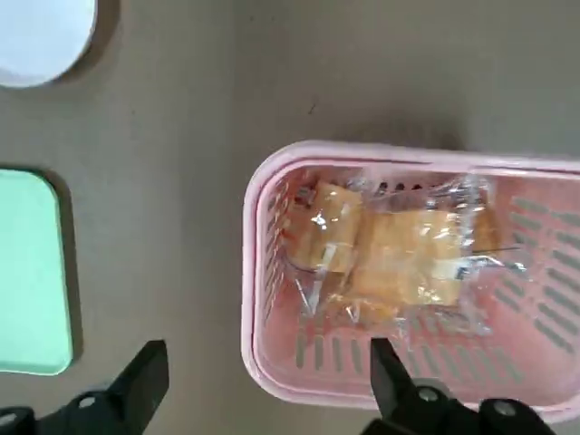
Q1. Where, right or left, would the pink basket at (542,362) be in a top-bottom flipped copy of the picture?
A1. Right.

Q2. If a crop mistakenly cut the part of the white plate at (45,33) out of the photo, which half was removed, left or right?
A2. Left.

